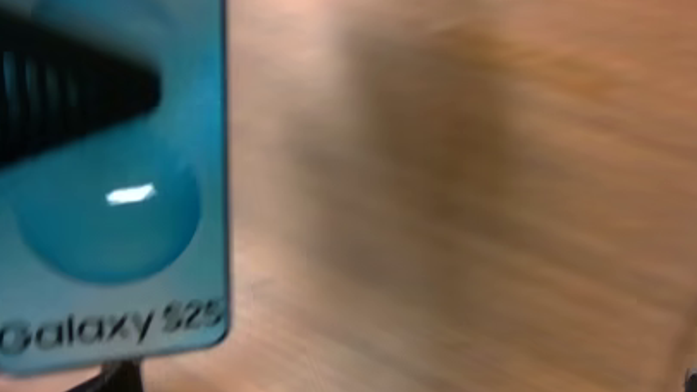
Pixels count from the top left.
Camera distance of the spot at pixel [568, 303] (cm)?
24.7 centimetres
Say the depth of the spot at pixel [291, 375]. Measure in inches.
12.7 inches
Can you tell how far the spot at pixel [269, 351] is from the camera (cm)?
32.7 centimetres
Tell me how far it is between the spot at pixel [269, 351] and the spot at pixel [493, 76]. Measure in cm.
19.7 centimetres
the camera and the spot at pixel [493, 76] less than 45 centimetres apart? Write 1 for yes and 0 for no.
1
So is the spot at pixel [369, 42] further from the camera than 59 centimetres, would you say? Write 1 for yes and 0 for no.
0
